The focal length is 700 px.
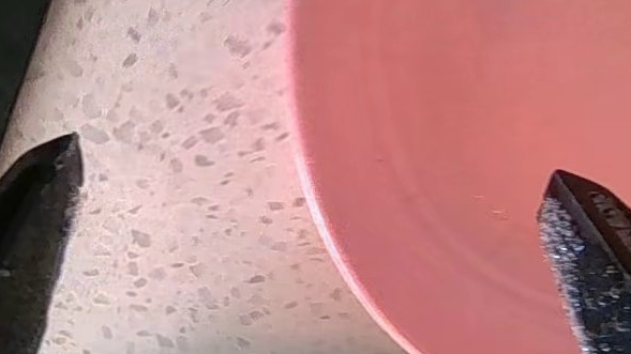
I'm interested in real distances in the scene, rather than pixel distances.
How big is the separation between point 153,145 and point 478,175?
75 mm

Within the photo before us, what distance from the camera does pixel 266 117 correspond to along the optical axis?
0.506 feet

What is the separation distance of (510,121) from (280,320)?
0.239 feet

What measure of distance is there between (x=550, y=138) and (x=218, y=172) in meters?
0.08

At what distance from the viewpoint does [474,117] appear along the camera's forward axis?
0.526ft

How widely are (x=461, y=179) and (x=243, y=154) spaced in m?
0.05

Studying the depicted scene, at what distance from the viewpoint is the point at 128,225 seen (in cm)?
15.9

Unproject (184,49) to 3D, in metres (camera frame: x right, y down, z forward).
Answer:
(-0.028, -0.027, 0.146)

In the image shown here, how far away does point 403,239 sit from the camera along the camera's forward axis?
6.25 inches

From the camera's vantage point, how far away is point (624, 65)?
16.0 cm

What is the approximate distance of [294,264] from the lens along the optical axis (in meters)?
0.17

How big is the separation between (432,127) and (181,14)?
6.0cm

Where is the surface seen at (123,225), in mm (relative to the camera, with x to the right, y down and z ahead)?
(-45, 11, 158)

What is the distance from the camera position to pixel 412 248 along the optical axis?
0.525 ft

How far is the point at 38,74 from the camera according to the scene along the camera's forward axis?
0.14m

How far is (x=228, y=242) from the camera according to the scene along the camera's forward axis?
16.4cm

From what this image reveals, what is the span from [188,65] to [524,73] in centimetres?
7.3

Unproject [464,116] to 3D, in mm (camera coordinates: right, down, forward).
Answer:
(33, -14, 160)
